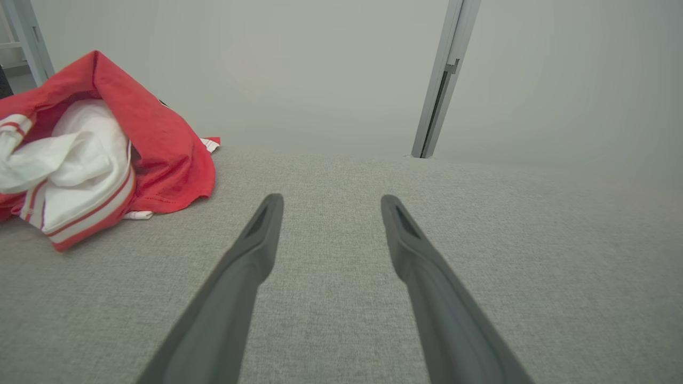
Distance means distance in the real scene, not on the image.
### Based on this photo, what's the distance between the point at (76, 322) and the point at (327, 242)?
about 7.4 in

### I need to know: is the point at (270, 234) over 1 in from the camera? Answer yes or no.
yes

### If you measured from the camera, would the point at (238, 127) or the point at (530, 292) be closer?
the point at (530, 292)

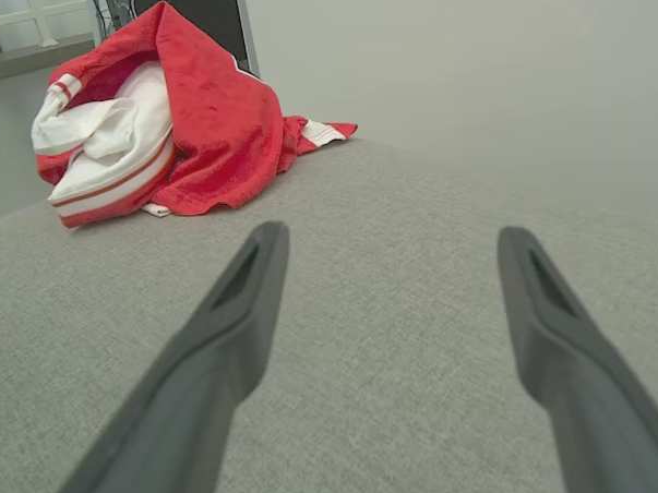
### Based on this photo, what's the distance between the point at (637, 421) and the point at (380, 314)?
about 8.6 in

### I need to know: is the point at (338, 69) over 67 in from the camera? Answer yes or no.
no

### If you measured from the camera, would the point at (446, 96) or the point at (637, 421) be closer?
the point at (637, 421)

